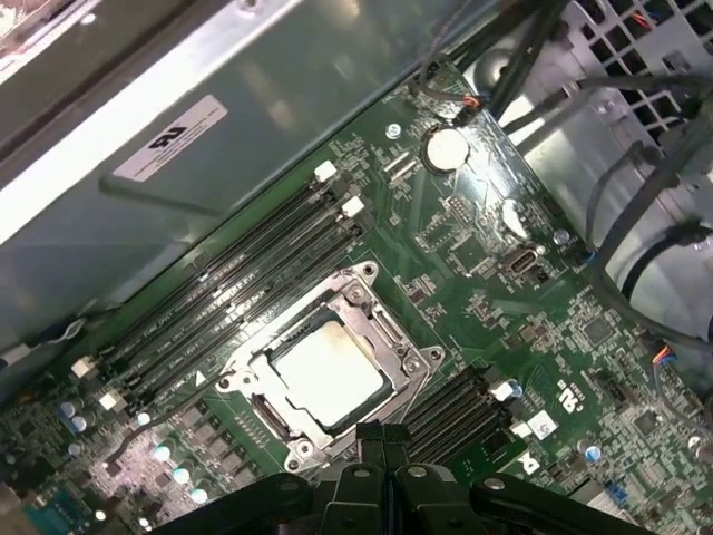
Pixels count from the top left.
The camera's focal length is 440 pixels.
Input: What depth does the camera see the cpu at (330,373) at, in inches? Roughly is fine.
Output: Close to 9in.
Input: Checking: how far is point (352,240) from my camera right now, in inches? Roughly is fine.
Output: It's about 9in away.
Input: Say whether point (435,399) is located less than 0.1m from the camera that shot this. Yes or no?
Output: No
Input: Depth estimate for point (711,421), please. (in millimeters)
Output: Close to 225mm.
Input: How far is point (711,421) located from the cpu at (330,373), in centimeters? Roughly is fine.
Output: Approximately 20cm.
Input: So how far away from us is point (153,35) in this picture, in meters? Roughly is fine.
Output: It's about 0.07m away.
